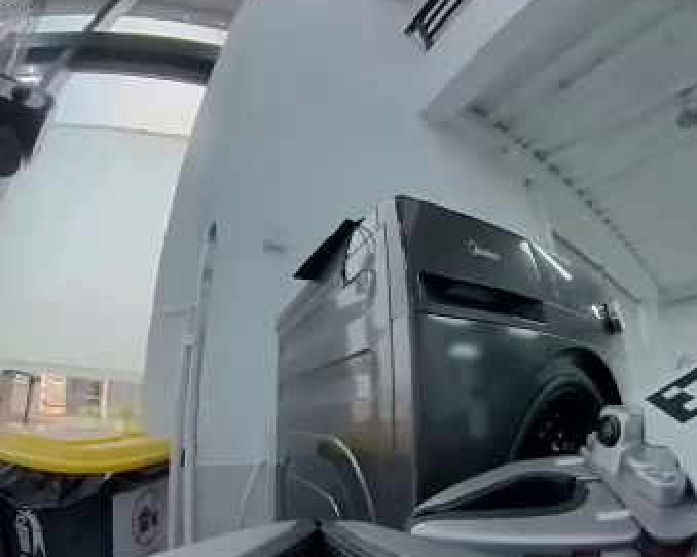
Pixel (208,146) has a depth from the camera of 113.1cm.
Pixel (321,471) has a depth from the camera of 36.2cm.
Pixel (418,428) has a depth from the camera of 23.0cm.
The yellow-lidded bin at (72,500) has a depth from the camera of 27.5cm.
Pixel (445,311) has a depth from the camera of 28.3cm.
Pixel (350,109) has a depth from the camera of 163.5cm.
